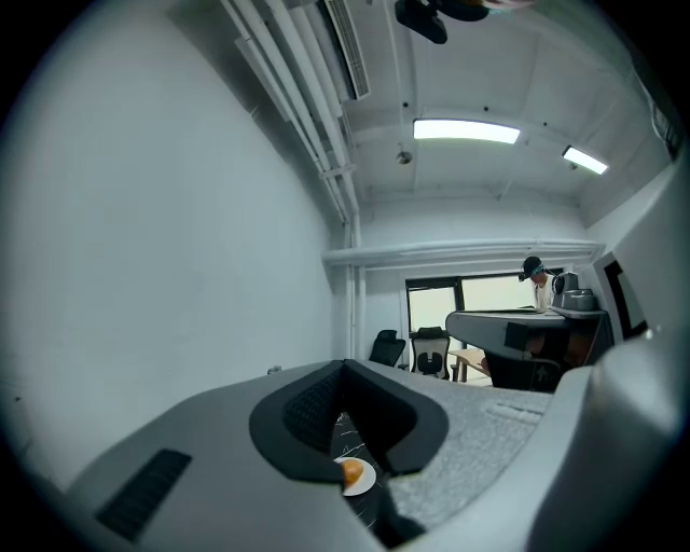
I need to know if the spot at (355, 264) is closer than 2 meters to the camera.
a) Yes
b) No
b) No
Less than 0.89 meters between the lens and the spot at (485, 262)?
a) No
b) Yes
a) No
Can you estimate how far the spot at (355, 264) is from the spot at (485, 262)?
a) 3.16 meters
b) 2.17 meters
b) 2.17 meters
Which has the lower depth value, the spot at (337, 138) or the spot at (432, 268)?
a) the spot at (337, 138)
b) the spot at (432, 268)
a) the spot at (337, 138)
